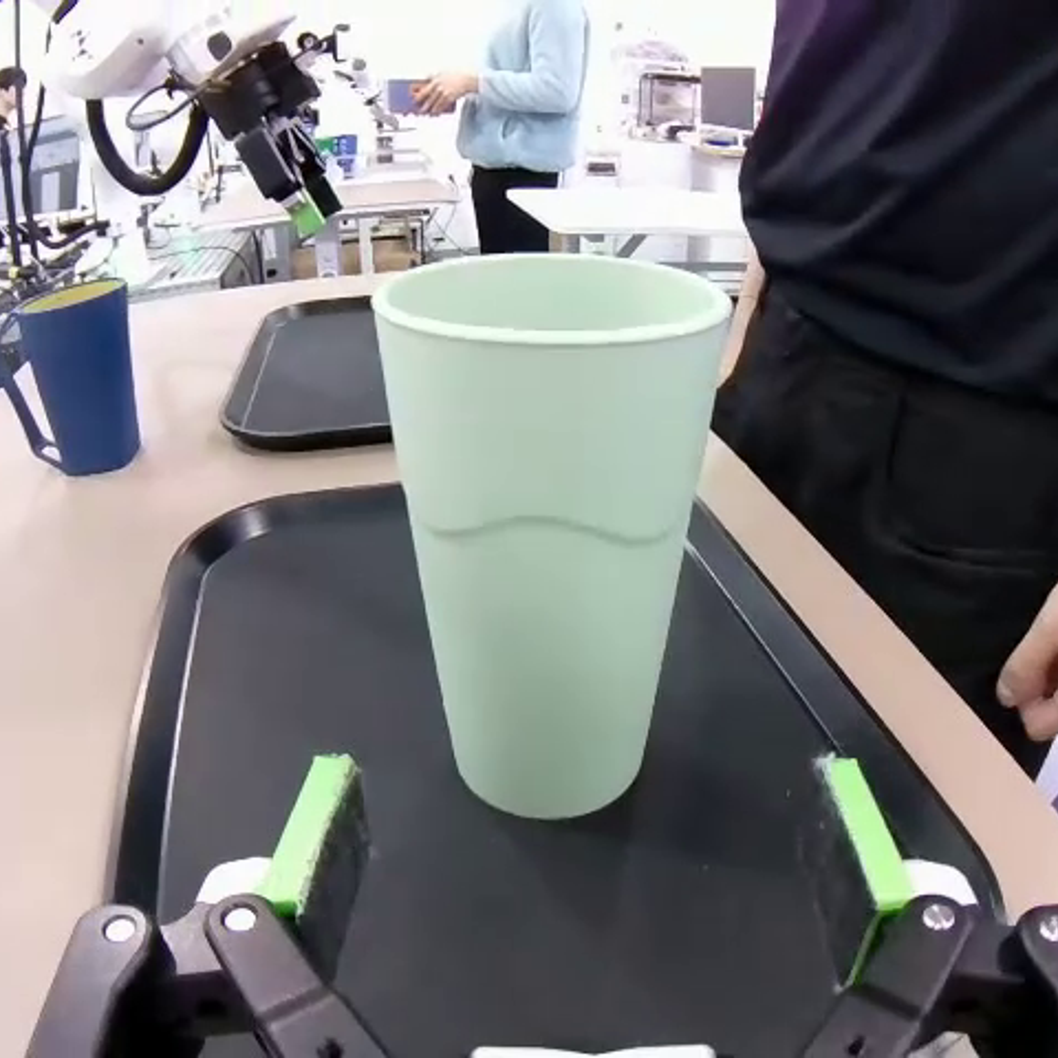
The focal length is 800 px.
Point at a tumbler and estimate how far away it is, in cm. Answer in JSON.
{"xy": [549, 532], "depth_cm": 18.2}
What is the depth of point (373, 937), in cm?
20.7
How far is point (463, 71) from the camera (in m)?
1.801
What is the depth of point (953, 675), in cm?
46.4
